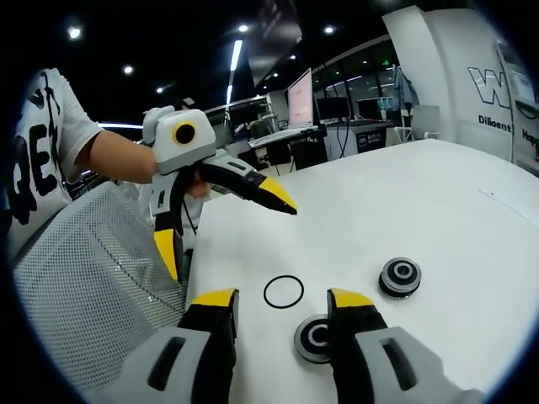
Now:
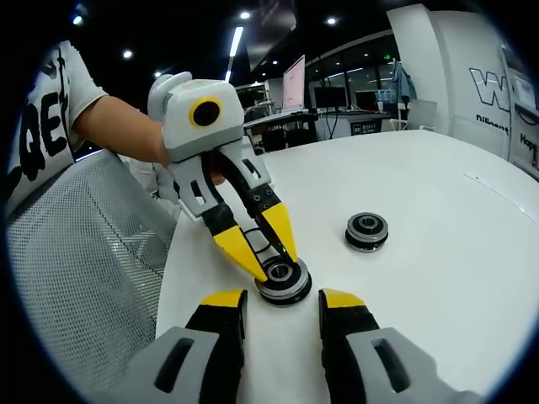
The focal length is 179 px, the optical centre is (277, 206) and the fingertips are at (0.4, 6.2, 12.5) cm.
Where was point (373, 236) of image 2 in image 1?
[408, 287]
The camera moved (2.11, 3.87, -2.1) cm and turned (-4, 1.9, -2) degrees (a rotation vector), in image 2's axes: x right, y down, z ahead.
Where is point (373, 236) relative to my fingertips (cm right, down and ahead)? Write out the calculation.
In image 1: (408, 287)
Lens distortion: too large to triangulate
Estimated depth ≈ 14.1 cm
Right of the camera ≈ 8.5 cm
Down from the camera ≈ 2.7 cm
From the fingertips = (right, down, depth) − fingertips = (8.5, 2.7, 14.1) − (0.4, 6.2, 12.5) = (8.1, -3.5, 1.6) cm
Between the fingers? no
